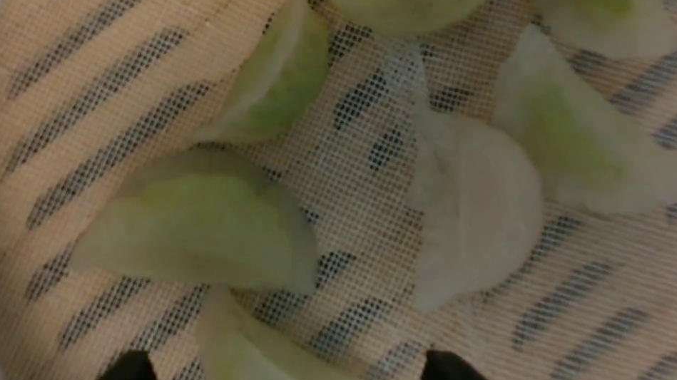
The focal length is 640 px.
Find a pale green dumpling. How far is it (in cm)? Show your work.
Position in the image: (611, 173)
Edge pixels: (499, 73), (656, 208)
Apparent size = √((656 − 499)² + (208 − 73)²) = 207 px
Actual size ≈ 4.7 cm
Distance from the camera = focal length × actual size ÷ apparent size = 640 × 4.7 ÷ 207 = 14.5 cm
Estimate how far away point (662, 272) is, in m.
0.146
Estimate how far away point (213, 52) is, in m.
0.147
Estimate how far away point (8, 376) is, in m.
0.143
